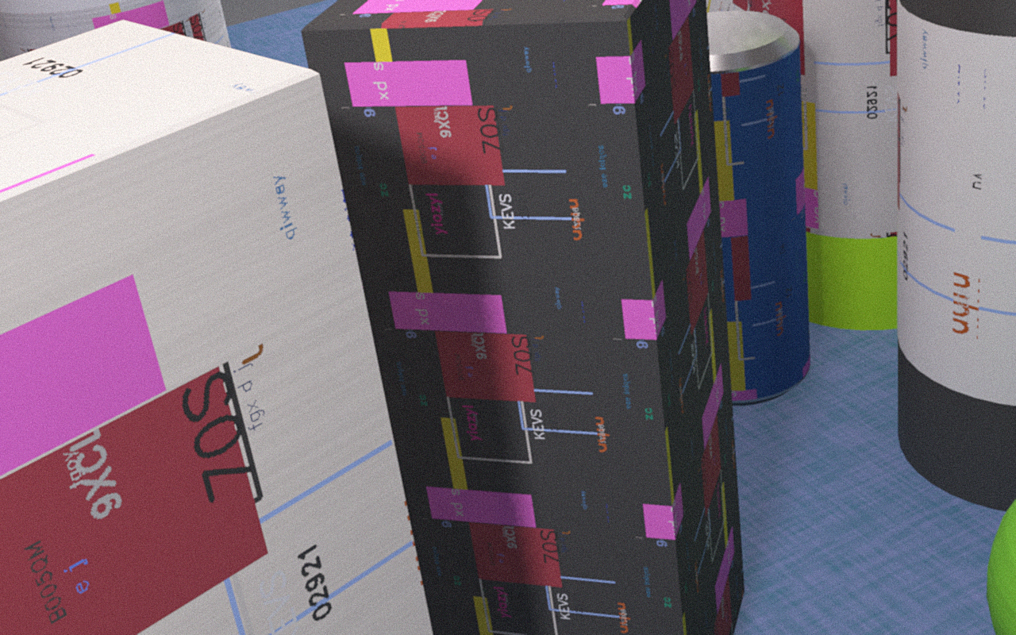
**Question:** Is the spot at (258, 471) located more distant from the camera compared to the spot at (467, 476)? Answer yes or no.
**Answer:** no

**Question:** The spot at (633, 167): how much farther than the spot at (214, 173), in mm?
**Answer:** 73 mm

**Question:** How far is the spot at (214, 173) away from the spot at (1001, 601), in mm?
**Answer:** 236 mm

**Question:** Need depth of the spot at (1001, 601) from the camera. Answer in mm.
**Answer:** 356 mm

